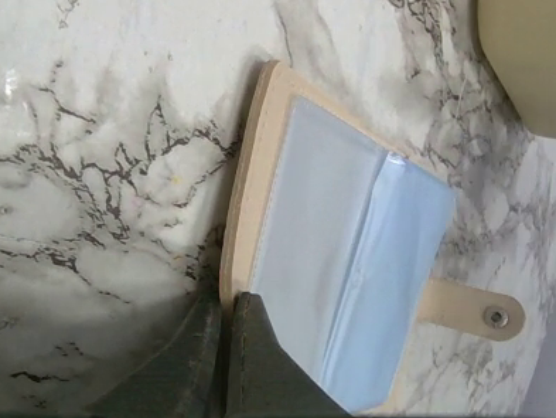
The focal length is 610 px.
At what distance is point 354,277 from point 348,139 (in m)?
0.051

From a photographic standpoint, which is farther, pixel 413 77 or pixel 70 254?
pixel 413 77

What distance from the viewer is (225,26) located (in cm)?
13.4

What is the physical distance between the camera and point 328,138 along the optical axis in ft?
0.569

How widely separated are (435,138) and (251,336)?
0.173 metres

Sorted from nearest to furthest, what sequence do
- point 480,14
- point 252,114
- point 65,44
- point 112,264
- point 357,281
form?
point 65,44, point 112,264, point 252,114, point 357,281, point 480,14

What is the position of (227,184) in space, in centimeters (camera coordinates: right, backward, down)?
(-1.2, -14.8, -0.6)

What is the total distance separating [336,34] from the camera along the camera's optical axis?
0.569ft

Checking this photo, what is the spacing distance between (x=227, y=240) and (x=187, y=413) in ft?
0.232

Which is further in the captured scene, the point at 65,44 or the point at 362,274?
the point at 362,274

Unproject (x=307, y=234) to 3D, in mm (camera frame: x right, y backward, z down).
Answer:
(8, -177, 7)

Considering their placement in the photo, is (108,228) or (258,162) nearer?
(108,228)

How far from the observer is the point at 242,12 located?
13.8cm

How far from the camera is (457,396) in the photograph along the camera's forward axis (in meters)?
0.421

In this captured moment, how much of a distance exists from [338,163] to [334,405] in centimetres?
11.1

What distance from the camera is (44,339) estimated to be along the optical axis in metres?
0.112

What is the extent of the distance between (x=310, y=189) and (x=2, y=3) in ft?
0.325

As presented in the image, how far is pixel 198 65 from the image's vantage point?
5.10 inches

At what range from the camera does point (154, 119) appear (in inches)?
4.83

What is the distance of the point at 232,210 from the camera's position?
14.5 cm

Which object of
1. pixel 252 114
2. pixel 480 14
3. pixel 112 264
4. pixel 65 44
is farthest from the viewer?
pixel 480 14

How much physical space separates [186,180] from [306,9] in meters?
0.057

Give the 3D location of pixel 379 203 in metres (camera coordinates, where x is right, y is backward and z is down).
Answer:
(0.035, -0.213, -0.002)
